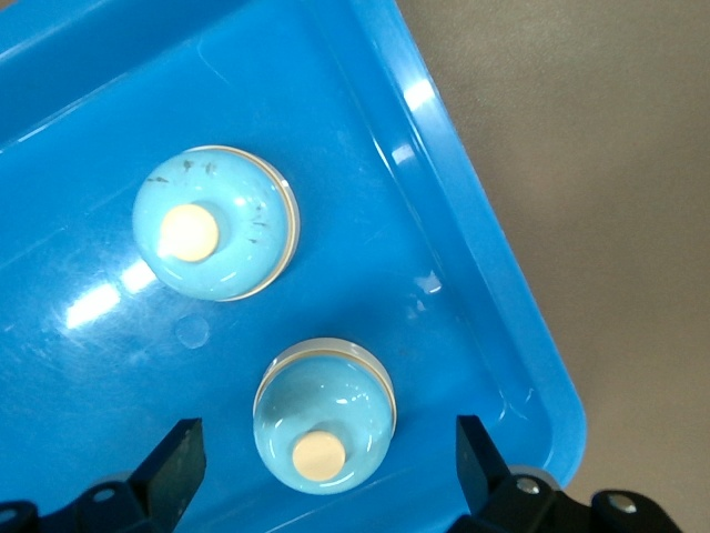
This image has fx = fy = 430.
<question>The spot at (560,511) is less than 200 mm from camera, true?</question>
<answer>Yes</answer>
<question>Estimate depth: the spot at (234,380). Answer in a sentence.</question>
<answer>The depth at the spot at (234,380) is 200 mm.</answer>
<question>Compare the spot at (657,498) with the spot at (345,379): which one is closer to the camera? Answer in a sentence.</question>
<answer>From the camera's viewpoint, the closer of the spot at (657,498) and the spot at (345,379) is the spot at (345,379).</answer>
<question>How far off is the spot at (359,254) from whoever took this picture? Answer in a sentence.</question>
<answer>The spot at (359,254) sits 190 mm from the camera.</answer>
<question>Depth estimate for the spot at (90,257), please. Answer in a sentence.</question>
<answer>From where the picture was taken, the spot at (90,257) is about 190 mm away.</answer>
<question>Depth estimate for the spot at (580,235), please. Answer in a sentence.</question>
<answer>The spot at (580,235) is at a depth of 193 mm.</answer>
